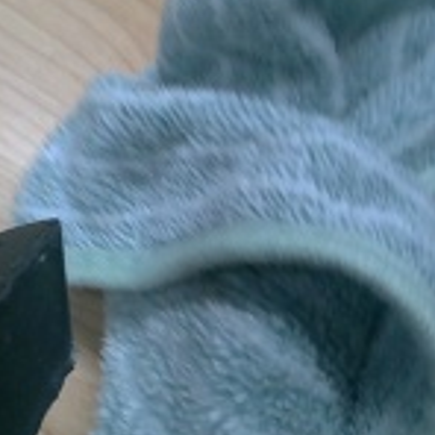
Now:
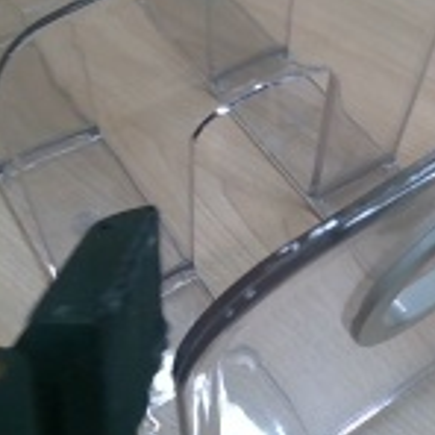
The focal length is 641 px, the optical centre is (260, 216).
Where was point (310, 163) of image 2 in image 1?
out of view
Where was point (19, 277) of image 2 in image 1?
out of view
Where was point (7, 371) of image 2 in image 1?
on the gripper
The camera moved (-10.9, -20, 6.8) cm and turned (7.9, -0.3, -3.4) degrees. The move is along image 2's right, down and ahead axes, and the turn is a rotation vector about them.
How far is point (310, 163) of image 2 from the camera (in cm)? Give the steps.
Same point in image 1: out of view, so can't triangulate
Estimated depth: about 26.6 cm
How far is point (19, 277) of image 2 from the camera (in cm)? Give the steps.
Same point in image 1: out of view, so can't triangulate
Estimated depth: about 23.2 cm
